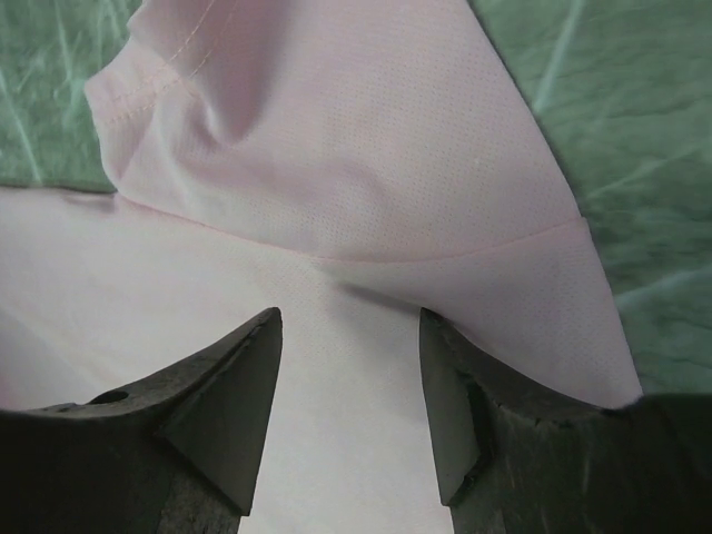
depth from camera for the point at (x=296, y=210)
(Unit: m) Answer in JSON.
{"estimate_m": 0.154}
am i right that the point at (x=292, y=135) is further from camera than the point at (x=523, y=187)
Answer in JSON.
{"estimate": true}
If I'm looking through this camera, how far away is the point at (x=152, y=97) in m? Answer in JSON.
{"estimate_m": 0.169}
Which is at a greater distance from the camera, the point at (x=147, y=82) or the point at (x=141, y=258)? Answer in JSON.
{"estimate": "point at (x=141, y=258)"}
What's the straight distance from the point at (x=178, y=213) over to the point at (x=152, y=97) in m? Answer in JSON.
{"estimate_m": 0.047}
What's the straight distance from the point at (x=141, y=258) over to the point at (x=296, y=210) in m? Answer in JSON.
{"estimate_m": 0.104}
